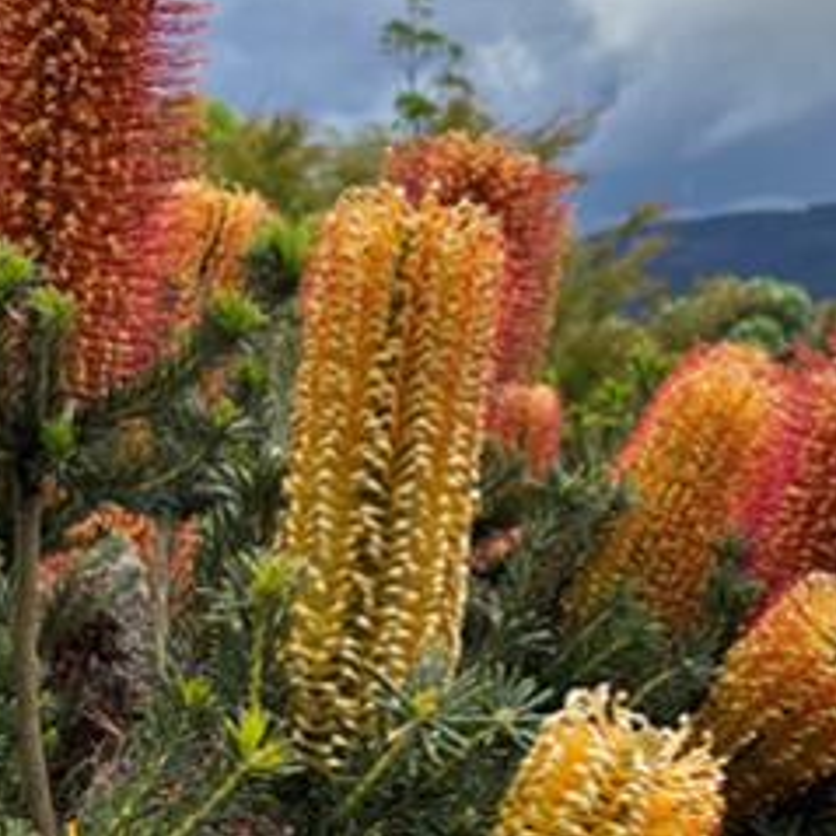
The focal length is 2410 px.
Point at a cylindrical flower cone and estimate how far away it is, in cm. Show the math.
Location: (386, 449)
Edge pixels: (337, 764), (421, 204)
Span in pixels = √((421 - 337)² + (764 - 204)²) = 566 px
Actual span ≈ 16.5 cm
Distance from the camera = focal length × actual span / span in pixels = 2410 × 16.5 / 566 = 70.3 cm
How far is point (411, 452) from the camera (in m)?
0.70
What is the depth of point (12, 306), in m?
0.69
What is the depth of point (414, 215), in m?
0.70
